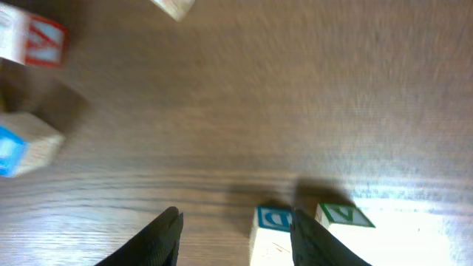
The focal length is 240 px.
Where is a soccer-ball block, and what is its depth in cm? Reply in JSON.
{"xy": [32, 140], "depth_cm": 15.4}
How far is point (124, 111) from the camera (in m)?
0.175
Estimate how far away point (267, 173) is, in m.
0.176
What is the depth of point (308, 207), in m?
0.178
